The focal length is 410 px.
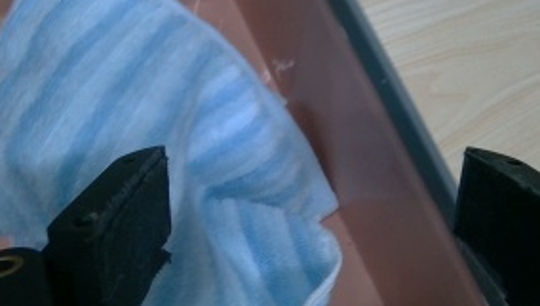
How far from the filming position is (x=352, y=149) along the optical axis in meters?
0.19

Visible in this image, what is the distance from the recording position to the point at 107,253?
0.218 ft

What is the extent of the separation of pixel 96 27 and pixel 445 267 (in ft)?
0.55

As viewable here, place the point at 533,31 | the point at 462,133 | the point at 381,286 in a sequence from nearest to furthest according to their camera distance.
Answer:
1. the point at 381,286
2. the point at 462,133
3. the point at 533,31

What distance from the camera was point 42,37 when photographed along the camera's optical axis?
0.16m

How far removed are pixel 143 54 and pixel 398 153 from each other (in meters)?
0.11

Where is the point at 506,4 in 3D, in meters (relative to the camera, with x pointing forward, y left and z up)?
(0.292, -0.172, 0.108)

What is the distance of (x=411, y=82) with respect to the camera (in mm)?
257

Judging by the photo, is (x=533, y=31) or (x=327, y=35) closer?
(x=327, y=35)

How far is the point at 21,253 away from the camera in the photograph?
0.213 ft

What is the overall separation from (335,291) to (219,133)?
10.5cm

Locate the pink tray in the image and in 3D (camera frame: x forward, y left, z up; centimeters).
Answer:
(369, 168), at (18.2, -4.4, -0.7)

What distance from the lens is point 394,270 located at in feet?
0.64

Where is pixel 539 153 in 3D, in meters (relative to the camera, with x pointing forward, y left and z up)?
(0.264, -0.175, 0.000)

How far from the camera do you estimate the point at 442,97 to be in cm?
25.9

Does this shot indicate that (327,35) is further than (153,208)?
Yes

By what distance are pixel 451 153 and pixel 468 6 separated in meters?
0.11

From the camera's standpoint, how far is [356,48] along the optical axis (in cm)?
16.2
